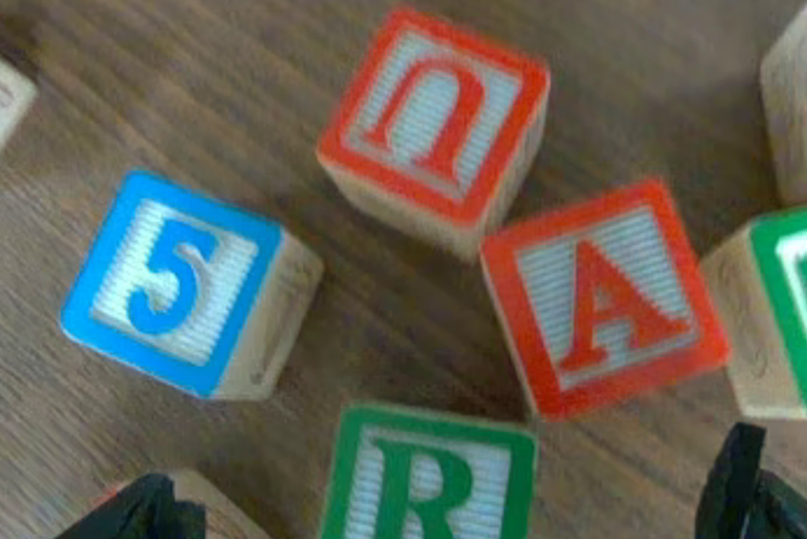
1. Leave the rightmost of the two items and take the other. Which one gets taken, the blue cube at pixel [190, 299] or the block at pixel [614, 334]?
The blue cube
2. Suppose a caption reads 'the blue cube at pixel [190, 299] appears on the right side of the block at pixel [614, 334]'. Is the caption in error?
Yes
